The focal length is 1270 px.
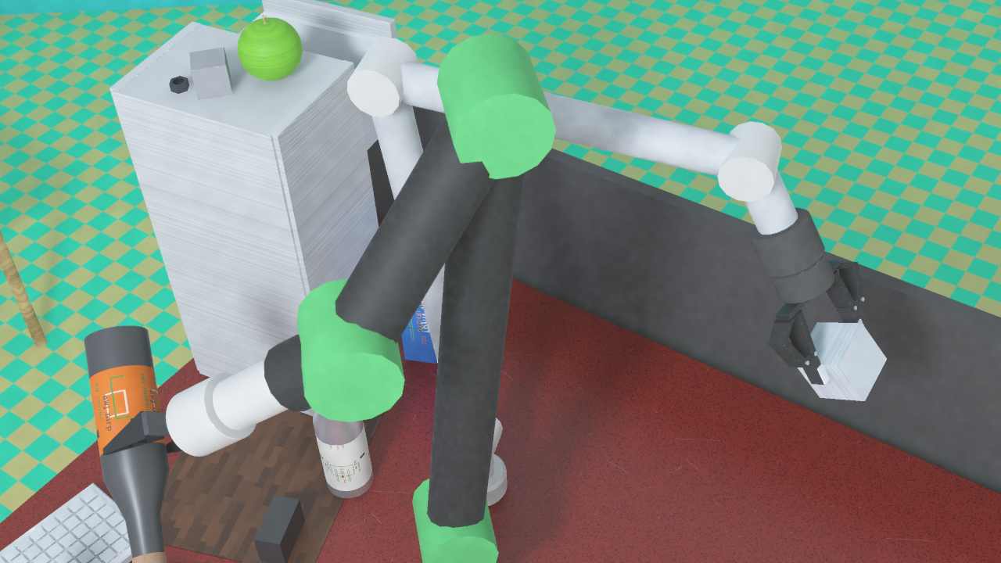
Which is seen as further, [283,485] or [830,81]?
[830,81]

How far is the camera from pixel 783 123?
135.51 inches

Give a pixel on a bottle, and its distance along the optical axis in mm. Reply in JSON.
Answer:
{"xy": [344, 456], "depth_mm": 1548}

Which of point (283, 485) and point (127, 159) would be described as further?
point (127, 159)

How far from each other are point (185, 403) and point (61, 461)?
1.741m

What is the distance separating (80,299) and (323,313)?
2.227 meters

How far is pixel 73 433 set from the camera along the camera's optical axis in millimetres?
2749

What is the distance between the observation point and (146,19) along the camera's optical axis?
157.84 inches

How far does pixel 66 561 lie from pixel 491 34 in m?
0.914

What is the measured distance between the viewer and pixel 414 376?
5.758 feet

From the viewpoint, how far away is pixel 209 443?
3.631ft

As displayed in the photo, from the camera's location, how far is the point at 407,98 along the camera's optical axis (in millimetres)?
1195

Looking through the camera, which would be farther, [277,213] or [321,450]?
[321,450]

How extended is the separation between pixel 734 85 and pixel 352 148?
225.8 centimetres

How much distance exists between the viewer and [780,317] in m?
1.231

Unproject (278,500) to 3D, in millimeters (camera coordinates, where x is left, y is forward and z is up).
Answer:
(272, 1553, -268)

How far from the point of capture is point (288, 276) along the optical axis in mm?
1525

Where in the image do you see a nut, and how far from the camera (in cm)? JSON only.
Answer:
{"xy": [179, 84], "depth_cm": 143.9}

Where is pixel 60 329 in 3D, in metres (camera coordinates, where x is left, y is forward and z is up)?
(1.039, 2.991, -0.114)
